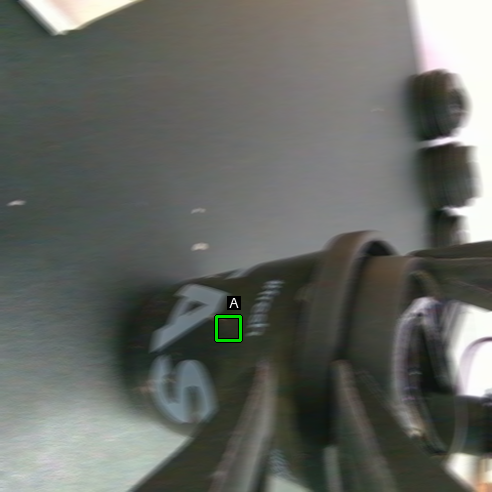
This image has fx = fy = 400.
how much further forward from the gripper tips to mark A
2.4 centimetres

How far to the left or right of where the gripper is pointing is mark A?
left: 2.2 centimetres

